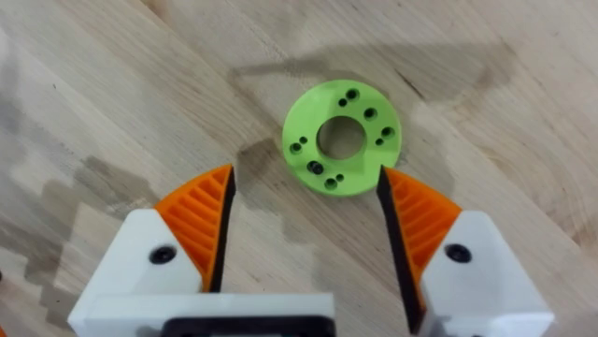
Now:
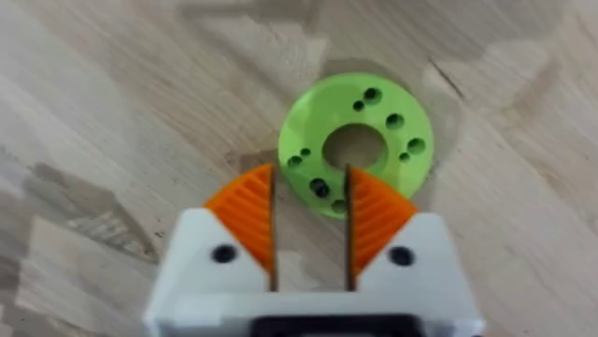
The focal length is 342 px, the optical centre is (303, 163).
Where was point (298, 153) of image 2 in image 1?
[298, 141]
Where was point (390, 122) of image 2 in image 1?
[367, 115]
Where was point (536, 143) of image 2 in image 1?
[483, 133]
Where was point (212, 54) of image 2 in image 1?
[232, 68]
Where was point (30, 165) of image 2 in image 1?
[82, 158]
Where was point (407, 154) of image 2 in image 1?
[382, 140]
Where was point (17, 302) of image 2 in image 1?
[55, 284]
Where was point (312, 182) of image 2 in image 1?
[309, 164]
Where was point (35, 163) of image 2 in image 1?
[87, 156]
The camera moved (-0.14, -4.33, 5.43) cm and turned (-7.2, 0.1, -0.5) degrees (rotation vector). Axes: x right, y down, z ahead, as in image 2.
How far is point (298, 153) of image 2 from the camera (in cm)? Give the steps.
Same point in image 1: (298, 141)
Lens distortion: small
Corrected for the turn = (298, 141) rotated by (7.2, -0.1, 0.5) degrees = (298, 97)
Parallax in y = 97 - 153 = -56 px
Pixels from centre = 97 - 163 = -66 px
Depth = (focal length * move down - pixels from centre * move ahead) / parallax = (342 * (-4.33) - (-66) * 5.43) / (-56) = (-1480.86 - (-358.38)) / (-56) = -1122.48 / (-56) = 20.0 cm
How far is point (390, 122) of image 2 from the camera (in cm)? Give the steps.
Same point in image 1: (367, 115)
Lens distortion: small
Corrected for the turn = (367, 115) rotated by (7.2, -0.1, 0.5) degrees = (369, 71)
Parallax in y = 71 - 122 = -51 px
Pixels from centre = 71 - 163 = -92 px
Depth = (focal length * move down - pixels from centre * move ahead) / parallax = (342 * (-4.33) - (-92) * 5.43) / (-51) = (-1480.86 - (-499.56)) / (-51) = -981.3 / (-51) = 19.2 cm
